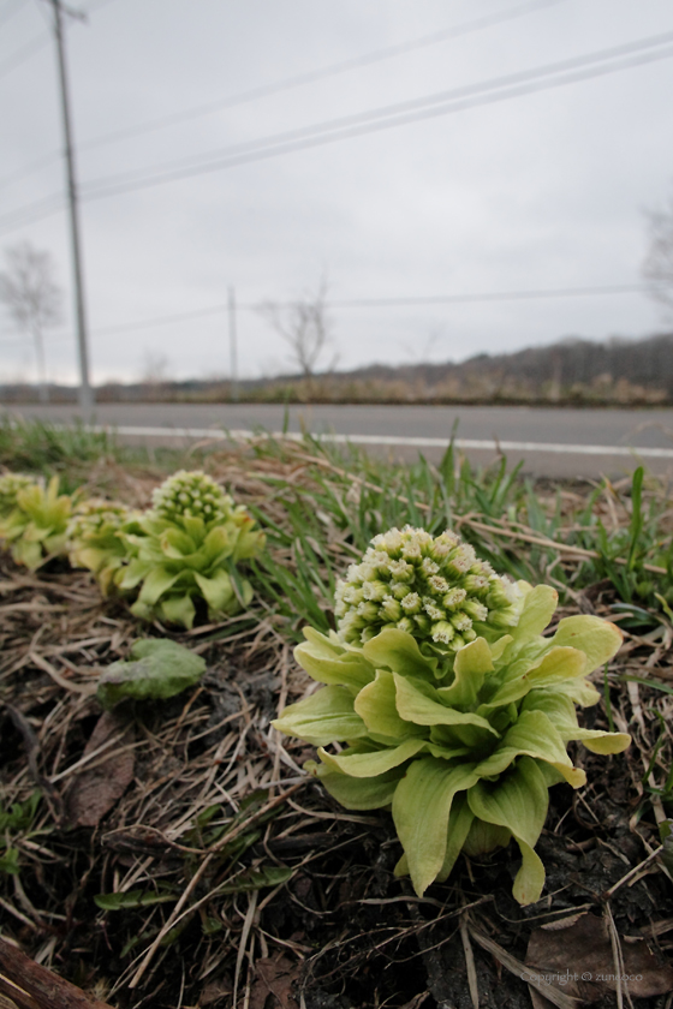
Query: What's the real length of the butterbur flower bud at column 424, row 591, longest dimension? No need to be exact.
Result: It measures roughly 7 cm.
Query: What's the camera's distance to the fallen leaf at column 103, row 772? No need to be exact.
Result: 38 cm from the camera.
